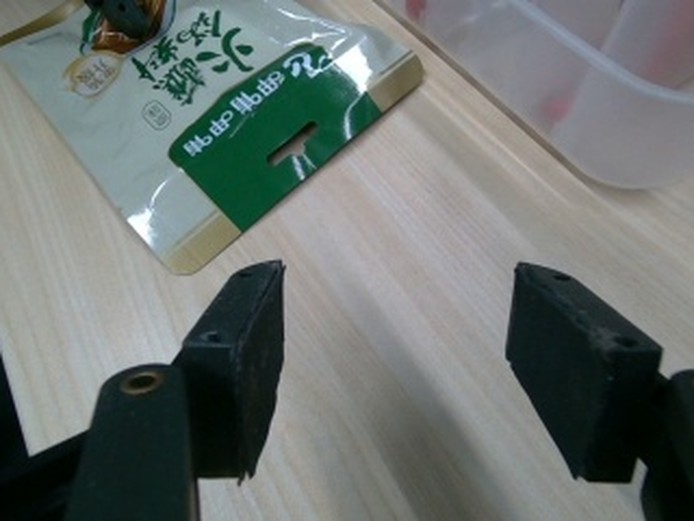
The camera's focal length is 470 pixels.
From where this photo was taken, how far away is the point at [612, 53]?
~12.9 centimeters
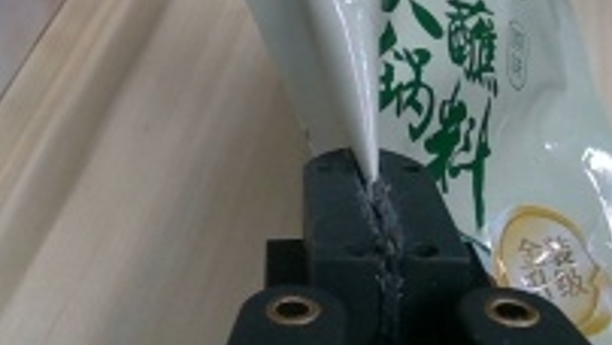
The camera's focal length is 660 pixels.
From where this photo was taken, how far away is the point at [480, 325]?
~6.9 centimeters
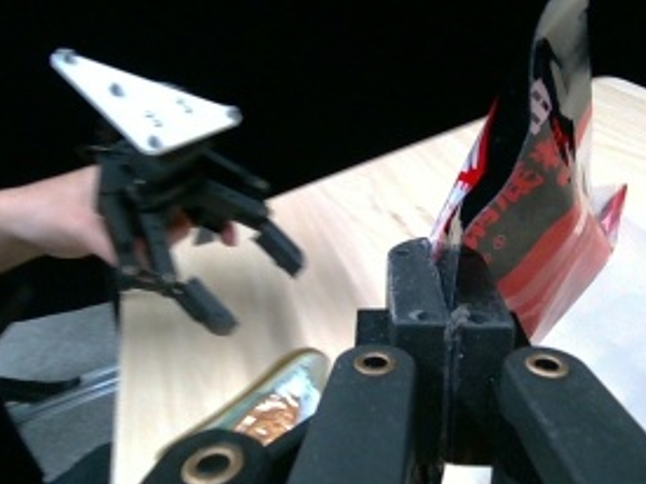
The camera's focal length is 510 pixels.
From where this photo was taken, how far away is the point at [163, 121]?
~28.7 centimeters
